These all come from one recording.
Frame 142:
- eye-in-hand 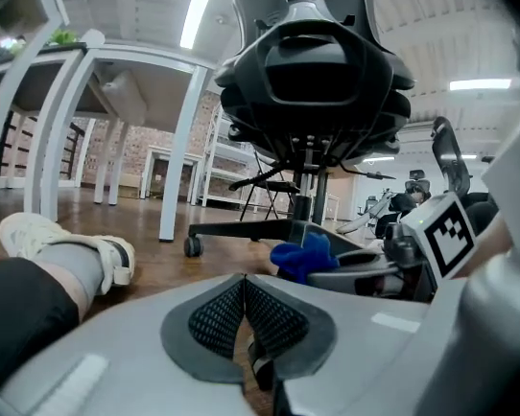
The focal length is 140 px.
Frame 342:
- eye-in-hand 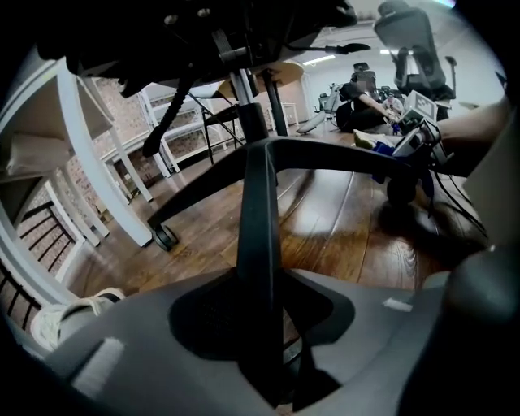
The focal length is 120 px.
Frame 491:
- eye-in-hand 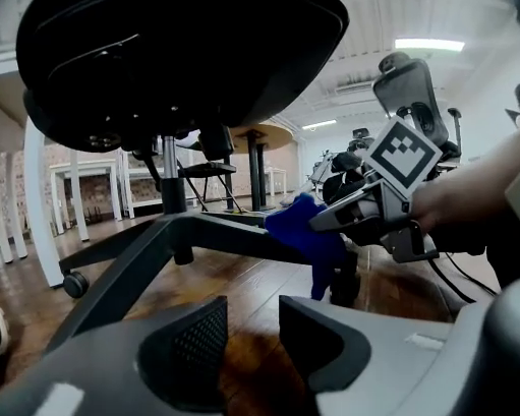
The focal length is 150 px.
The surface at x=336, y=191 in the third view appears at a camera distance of 1452 mm.
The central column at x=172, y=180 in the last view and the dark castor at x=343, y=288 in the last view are 353 mm apart.
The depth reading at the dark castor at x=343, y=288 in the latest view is 214 mm.
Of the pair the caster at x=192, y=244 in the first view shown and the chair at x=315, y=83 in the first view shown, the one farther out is the caster.
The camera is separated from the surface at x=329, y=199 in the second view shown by 286 mm.
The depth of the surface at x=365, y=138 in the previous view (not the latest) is 369 mm.
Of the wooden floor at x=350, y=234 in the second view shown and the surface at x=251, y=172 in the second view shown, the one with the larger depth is the wooden floor at x=350, y=234 in the second view shown.
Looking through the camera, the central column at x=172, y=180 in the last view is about 260 mm away.
